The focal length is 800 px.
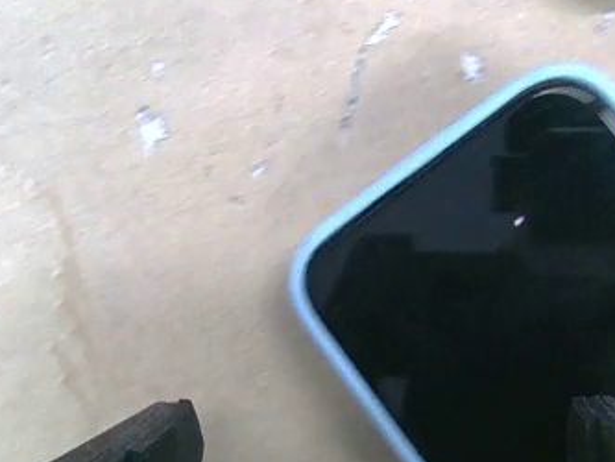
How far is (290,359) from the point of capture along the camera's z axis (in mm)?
174

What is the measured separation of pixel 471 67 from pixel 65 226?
0.304 feet

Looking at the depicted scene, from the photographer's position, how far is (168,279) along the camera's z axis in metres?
0.169

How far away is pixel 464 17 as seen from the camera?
17.8 cm

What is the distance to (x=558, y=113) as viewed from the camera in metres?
0.138

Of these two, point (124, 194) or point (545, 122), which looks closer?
point (545, 122)

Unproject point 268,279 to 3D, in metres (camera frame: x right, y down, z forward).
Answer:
(-0.008, 0.011, 0.172)

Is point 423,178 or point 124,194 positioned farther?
point 124,194

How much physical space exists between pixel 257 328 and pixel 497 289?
57 millimetres

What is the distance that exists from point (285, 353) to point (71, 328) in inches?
1.70

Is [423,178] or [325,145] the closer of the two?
[423,178]

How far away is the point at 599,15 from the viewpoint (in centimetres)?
18.4

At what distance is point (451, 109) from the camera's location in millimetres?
178

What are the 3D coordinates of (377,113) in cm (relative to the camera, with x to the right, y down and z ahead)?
(1.6, -2.5, 17.5)

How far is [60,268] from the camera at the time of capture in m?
0.165

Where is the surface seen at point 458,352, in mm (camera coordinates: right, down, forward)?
(27, 22, 140)

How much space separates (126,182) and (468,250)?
0.234 feet

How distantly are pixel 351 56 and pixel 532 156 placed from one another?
0.174ft

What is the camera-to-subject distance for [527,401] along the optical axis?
5.57 inches

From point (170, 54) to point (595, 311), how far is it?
9.8cm

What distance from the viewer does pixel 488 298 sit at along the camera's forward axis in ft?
0.454
